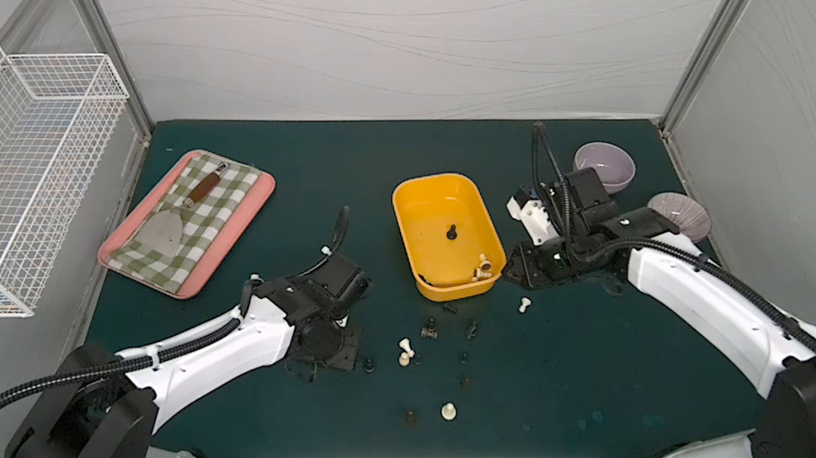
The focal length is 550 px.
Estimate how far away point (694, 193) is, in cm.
117.7
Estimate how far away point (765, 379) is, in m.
0.465
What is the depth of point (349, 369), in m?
0.760
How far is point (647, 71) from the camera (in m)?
1.174
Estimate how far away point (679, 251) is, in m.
0.554
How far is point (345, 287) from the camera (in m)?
0.690
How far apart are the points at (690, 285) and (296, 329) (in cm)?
40.3
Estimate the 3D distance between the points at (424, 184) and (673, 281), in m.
0.548
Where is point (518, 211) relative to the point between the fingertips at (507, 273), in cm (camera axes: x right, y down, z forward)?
0.5, -10.0, -4.7
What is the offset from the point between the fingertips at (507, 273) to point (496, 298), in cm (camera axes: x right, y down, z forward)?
0.3, 6.2, 10.3
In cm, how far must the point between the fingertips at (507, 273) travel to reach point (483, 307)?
12.5
